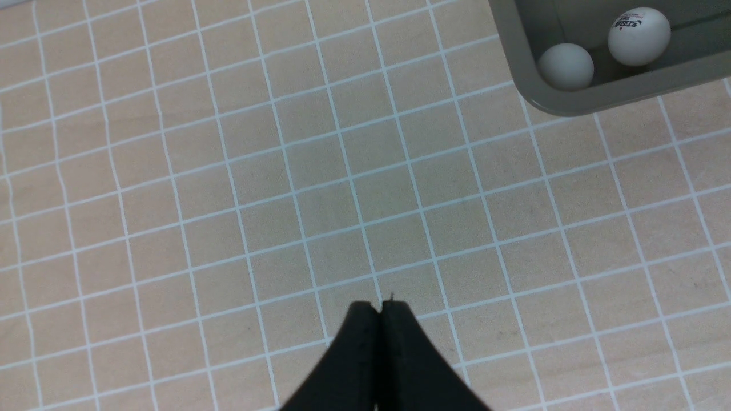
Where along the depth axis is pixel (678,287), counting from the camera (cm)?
36.6 centimeters

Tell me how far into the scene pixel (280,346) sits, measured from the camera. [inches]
15.7 inches

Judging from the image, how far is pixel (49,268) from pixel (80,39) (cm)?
20.2 centimeters

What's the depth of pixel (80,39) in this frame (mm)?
458 millimeters

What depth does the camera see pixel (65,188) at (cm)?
44.0 centimeters

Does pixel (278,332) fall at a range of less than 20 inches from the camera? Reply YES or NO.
YES

